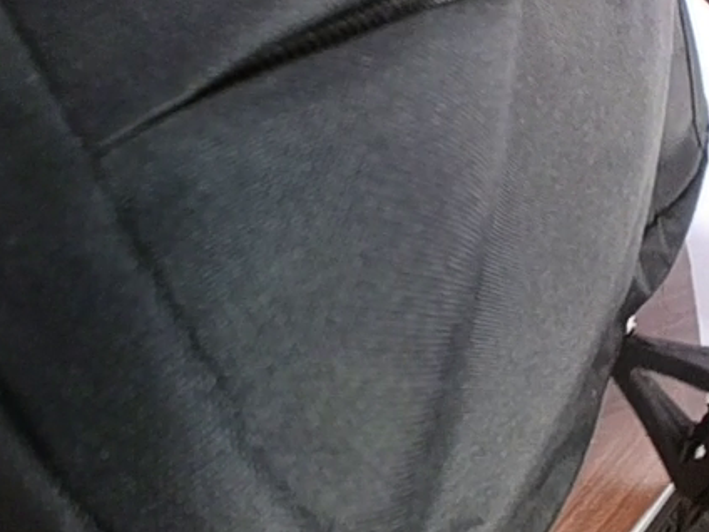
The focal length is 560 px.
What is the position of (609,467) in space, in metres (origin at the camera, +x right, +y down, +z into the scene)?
(0.178, 0.135, 0.344)

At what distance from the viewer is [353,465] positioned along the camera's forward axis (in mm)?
73

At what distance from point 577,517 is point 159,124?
33.8 centimetres

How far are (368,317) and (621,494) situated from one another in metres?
0.370

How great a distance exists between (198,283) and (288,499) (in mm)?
29

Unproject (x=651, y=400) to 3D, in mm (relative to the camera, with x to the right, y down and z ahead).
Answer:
(135, 58, 226)

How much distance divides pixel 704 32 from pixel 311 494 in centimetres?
70.8

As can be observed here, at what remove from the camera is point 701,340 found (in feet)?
1.879

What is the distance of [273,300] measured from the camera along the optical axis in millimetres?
69

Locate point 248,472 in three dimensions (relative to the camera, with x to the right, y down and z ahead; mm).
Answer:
(-13, 24, 63)

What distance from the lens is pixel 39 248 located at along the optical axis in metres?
0.056

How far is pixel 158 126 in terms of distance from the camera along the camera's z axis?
63 mm

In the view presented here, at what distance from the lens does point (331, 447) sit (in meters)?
0.071

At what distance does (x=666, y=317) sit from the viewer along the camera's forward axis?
46.4 cm

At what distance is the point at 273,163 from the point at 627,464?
39.6cm

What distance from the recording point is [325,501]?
0.070m

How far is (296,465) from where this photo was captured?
0.068 m

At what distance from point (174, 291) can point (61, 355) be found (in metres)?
0.015
